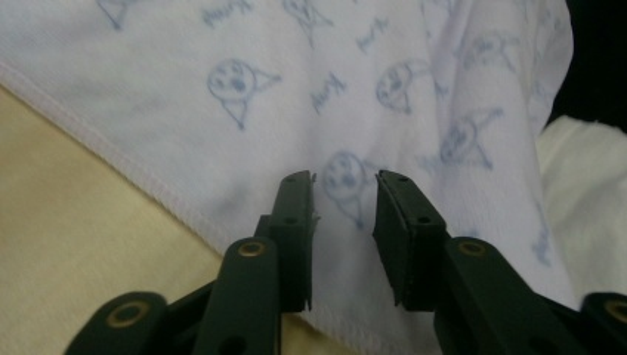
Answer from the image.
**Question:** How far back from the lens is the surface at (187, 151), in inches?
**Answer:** I'd estimate 4.1 inches.

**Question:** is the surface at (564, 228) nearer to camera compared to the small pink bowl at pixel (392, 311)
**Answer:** There isn't a small pink bowl in this view.

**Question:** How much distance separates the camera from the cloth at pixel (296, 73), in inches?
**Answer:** 5.7 inches or so.

